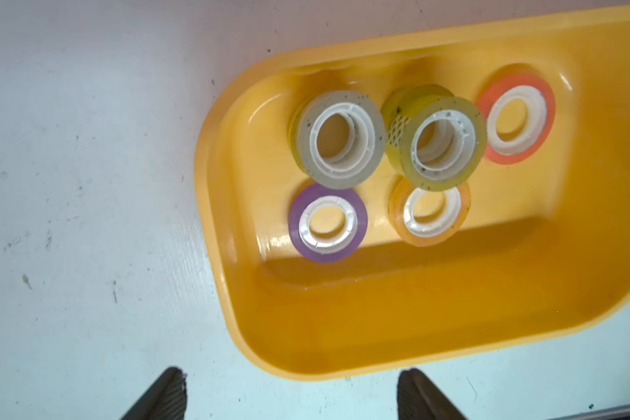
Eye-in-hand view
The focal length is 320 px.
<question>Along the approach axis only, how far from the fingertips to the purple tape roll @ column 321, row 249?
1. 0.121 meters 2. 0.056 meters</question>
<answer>1</answer>
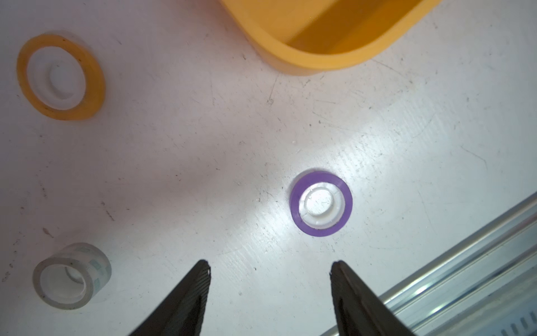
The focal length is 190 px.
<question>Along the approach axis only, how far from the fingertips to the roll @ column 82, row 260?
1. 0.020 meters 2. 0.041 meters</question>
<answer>2</answer>
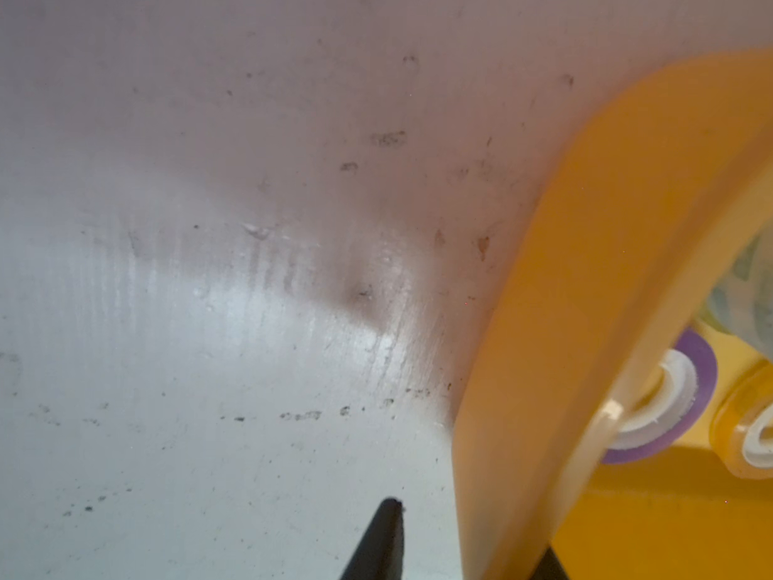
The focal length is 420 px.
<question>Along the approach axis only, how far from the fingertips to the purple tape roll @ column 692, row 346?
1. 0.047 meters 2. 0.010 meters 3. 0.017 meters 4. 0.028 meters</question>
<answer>1</answer>
